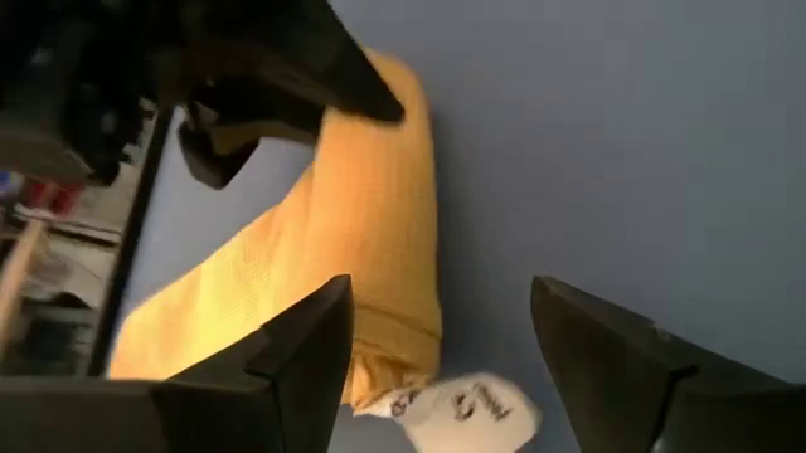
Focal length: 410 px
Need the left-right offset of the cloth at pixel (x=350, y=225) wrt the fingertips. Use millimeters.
30 mm to the left
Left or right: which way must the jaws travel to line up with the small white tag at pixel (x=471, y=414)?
right
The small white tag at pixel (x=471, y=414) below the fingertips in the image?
yes
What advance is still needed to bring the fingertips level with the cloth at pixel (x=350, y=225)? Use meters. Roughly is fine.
0.04 m
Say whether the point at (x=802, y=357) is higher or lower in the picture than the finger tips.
lower
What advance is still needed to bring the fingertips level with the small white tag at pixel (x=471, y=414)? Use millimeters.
16 mm
